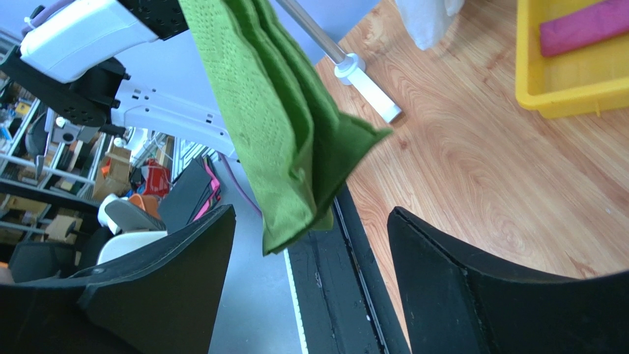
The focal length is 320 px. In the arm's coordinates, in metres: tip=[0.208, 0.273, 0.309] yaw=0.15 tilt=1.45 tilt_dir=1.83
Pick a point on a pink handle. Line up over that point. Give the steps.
Pink handle: pixel (583, 26)
Spot straight below the gripper: (489, 294)
Error right in the picture: about 0.174 m
Error up in the picture: about 0.258 m
Picture right, in the arm's axes = (cos(yaw), sin(yaw)) = (cos(0.15), sin(0.15)) = (0.989, 0.149)
Picture up, in the arm's axes = (-sin(yaw), cos(yaw)) = (-0.149, 0.989)
Move = error right * picture right + error up * picture up = 0.174 * (0.989, 0.149) + 0.258 * (-0.149, 0.989) = (0.134, 0.281) m
Goal = tip + move = (0.208, 0.273) + (0.134, 0.281) = (0.342, 0.554) m
Length of the move = sqrt(0.134^2 + 0.281^2) = 0.311 m
Lined up before moving (within 0.02 m)? 0.311 >= 0.02, so no
